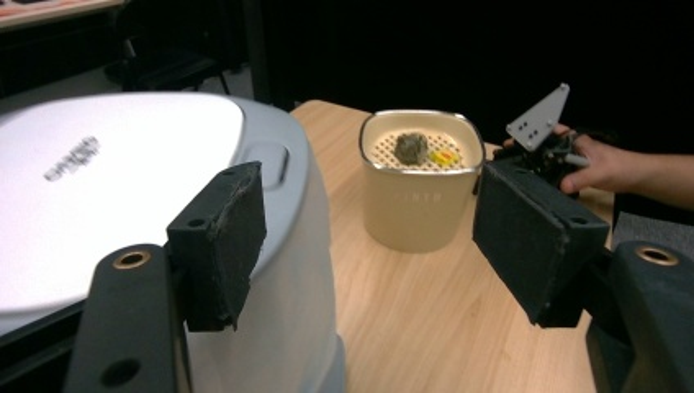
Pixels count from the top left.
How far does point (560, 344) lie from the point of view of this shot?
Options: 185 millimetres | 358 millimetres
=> 358 millimetres
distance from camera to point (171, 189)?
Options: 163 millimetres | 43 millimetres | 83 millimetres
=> 163 millimetres
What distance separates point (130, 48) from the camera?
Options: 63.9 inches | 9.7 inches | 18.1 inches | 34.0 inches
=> 63.9 inches
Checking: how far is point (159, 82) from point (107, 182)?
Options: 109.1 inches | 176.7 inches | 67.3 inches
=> 67.3 inches
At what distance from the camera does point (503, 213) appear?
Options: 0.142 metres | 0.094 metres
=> 0.094 metres
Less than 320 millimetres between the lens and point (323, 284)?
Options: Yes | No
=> Yes
